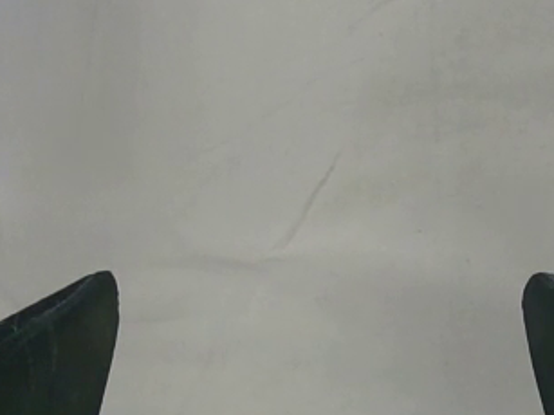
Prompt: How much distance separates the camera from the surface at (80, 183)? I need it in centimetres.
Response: Depth: 37.2 cm.

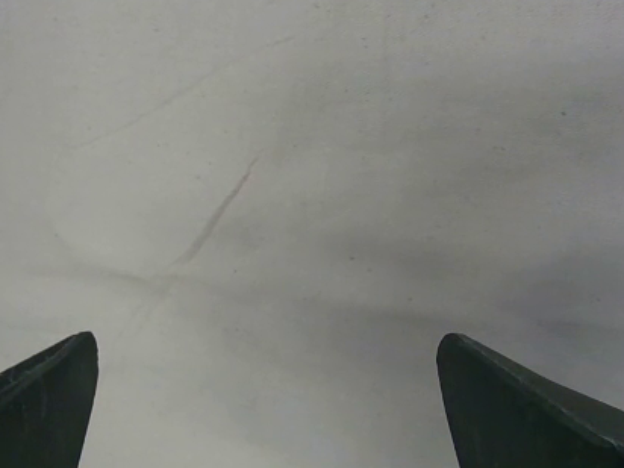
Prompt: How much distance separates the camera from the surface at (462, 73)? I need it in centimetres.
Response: Depth: 16.1 cm.

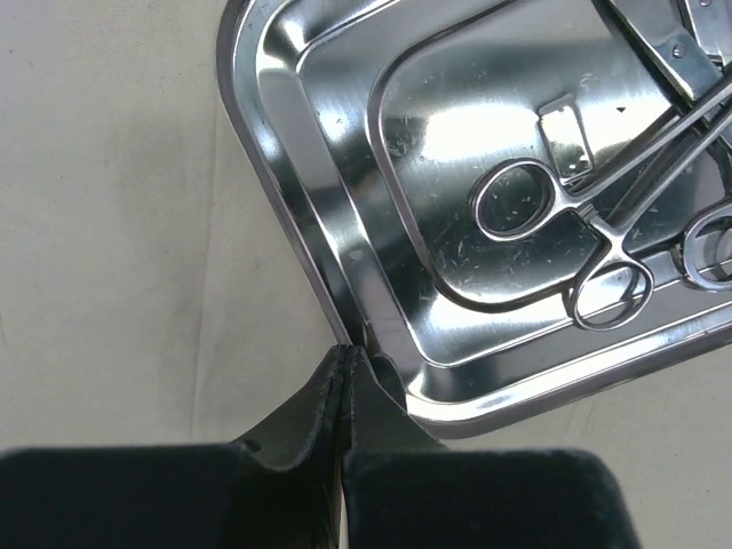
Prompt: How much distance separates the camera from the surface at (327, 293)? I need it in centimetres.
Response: Depth: 14.6 cm.

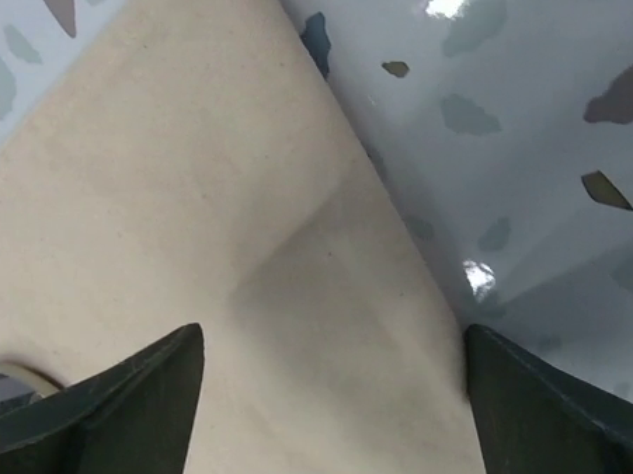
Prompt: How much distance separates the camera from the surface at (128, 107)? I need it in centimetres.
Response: Depth: 16.1 cm.

